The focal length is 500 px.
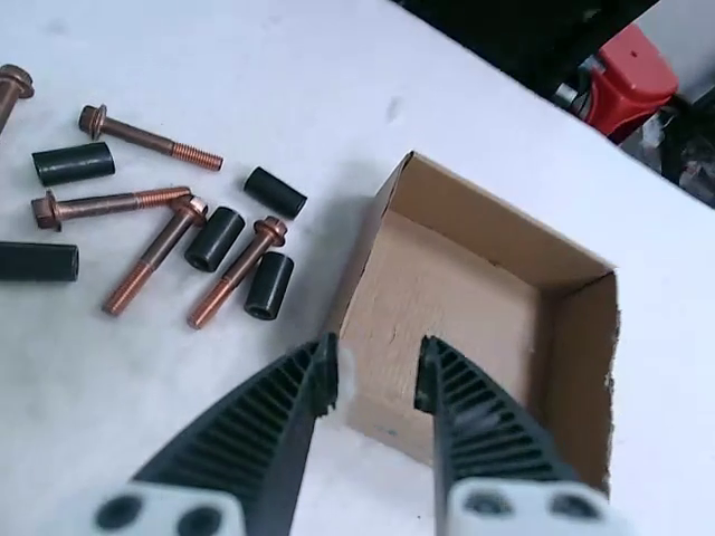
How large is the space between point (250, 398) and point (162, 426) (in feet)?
0.475

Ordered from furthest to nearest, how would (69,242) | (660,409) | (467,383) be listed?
1. (660,409)
2. (69,242)
3. (467,383)

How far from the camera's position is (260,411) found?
0.102 metres

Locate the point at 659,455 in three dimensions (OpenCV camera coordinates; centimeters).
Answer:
(19.7, 12.6, 34.2)

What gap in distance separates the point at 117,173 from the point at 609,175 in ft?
1.249

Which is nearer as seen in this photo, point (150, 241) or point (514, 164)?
point (150, 241)

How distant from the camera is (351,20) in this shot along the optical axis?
1.277ft

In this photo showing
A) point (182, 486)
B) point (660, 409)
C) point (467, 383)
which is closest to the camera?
point (182, 486)

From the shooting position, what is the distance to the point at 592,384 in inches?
11.20

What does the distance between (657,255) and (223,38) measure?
1.231 feet

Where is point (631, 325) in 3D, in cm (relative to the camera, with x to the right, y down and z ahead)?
(19.7, 4.3, 37.7)

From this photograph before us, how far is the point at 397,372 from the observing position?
278 millimetres

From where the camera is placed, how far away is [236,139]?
0.302 m

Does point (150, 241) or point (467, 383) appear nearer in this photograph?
point (467, 383)

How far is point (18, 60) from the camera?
0.884 feet

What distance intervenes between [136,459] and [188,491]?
0.166 metres

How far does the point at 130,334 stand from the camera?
23.7cm

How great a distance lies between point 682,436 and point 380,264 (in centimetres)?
25.3

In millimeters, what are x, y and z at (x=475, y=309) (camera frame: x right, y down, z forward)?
(68, 26, 317)

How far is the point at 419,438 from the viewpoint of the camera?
26.2cm

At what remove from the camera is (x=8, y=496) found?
197 millimetres

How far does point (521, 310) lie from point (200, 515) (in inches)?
11.26

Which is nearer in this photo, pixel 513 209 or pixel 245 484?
pixel 245 484
